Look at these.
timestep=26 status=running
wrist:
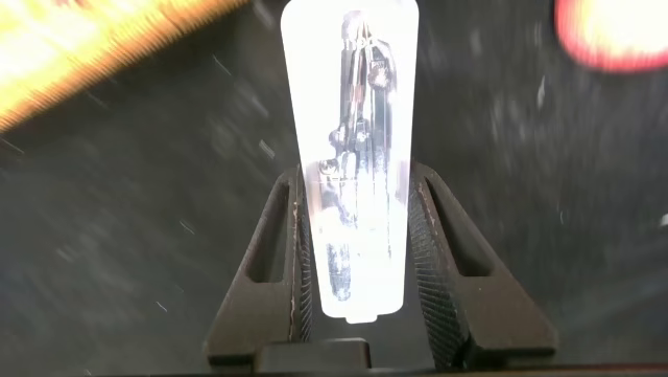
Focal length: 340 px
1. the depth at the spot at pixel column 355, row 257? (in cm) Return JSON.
{"result_cm": 12.7}
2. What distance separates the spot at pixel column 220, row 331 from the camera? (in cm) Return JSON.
{"result_cm": 6.7}
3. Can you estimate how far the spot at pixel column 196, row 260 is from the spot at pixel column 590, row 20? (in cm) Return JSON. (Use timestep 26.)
{"result_cm": 27.9}
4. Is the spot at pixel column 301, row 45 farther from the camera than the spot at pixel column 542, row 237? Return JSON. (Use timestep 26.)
{"result": false}
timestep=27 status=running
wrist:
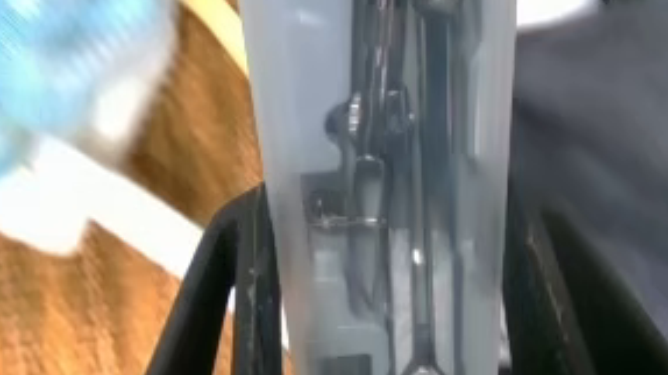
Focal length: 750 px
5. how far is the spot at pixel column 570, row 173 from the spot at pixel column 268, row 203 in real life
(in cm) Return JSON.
{"result_cm": 15.4}
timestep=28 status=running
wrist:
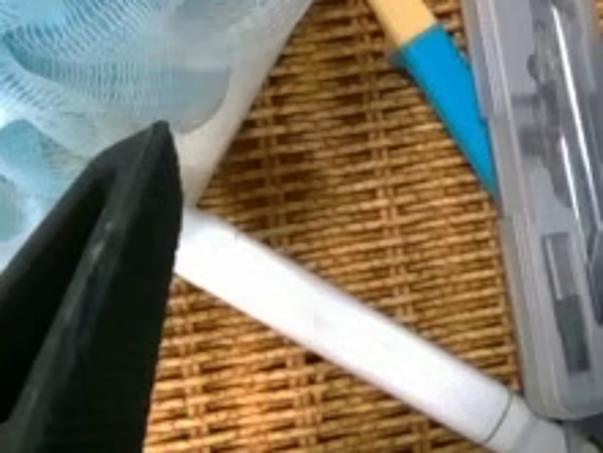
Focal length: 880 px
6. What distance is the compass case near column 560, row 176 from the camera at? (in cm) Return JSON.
{"result_cm": 21.9}
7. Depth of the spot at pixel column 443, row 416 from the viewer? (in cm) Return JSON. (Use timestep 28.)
{"result_cm": 21.5}
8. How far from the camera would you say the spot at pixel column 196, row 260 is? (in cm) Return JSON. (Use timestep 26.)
{"result_cm": 24.9}
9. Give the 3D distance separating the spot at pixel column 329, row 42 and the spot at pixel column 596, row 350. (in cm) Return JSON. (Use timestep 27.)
{"result_cm": 5.3}
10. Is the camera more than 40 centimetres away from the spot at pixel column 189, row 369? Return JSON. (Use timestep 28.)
{"result": false}
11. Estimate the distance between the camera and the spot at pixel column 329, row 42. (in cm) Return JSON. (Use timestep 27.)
{"result_cm": 10.3}
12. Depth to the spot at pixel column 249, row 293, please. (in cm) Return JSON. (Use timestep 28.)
{"result_cm": 20.5}
